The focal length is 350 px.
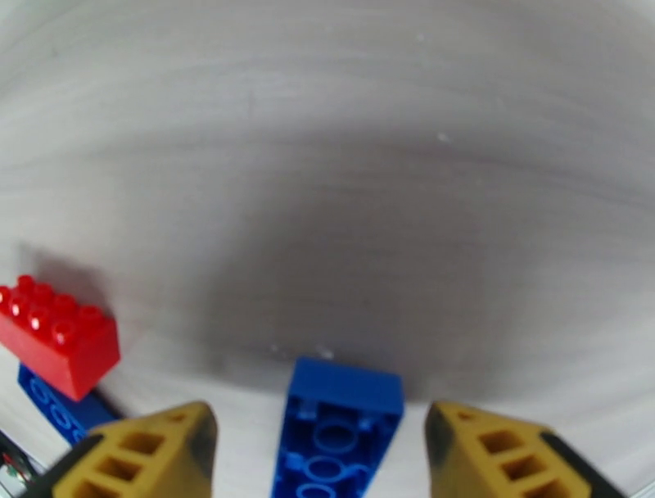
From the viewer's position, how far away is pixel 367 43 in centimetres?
7.9

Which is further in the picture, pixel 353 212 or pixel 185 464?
pixel 353 212

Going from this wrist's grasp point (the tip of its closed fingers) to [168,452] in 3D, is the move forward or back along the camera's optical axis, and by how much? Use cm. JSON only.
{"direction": "back", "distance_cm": 3.0}

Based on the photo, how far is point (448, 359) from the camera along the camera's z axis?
0.099 meters

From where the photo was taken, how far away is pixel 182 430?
0.231 feet

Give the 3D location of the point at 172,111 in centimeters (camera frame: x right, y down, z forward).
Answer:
(-4.6, -4.2, 8.8)

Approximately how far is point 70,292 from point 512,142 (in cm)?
16.8

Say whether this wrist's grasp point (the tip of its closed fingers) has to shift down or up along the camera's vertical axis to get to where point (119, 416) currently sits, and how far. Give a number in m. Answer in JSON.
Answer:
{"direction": "down", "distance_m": 0.029}

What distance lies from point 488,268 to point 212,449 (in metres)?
0.098

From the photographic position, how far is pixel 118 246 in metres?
0.101

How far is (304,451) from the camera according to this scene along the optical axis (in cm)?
8.9

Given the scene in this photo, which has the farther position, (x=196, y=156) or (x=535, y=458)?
(x=196, y=156)

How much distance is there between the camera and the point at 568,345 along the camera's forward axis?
3.71 inches

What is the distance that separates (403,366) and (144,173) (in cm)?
10.1

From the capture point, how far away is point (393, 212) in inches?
3.54

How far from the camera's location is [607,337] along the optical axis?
3.62 inches

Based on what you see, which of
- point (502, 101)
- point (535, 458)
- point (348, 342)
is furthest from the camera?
point (348, 342)

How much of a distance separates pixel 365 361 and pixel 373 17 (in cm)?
10.2

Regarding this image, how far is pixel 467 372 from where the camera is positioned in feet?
0.328

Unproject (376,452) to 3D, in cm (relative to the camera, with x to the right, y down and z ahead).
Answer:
(1.5, 5.9, 8.8)

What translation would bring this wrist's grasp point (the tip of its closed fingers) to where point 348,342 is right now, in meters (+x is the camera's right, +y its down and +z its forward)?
(0.005, -0.022, 0.011)

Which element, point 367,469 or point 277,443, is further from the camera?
point 277,443

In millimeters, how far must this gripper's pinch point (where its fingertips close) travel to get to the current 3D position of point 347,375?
15

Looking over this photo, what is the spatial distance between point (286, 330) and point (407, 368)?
40 mm

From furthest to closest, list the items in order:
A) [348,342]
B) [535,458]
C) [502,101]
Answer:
[348,342], [502,101], [535,458]

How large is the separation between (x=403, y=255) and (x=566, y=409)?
0.337ft

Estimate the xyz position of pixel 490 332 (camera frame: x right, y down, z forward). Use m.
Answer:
(0.052, 0.025, 0.096)
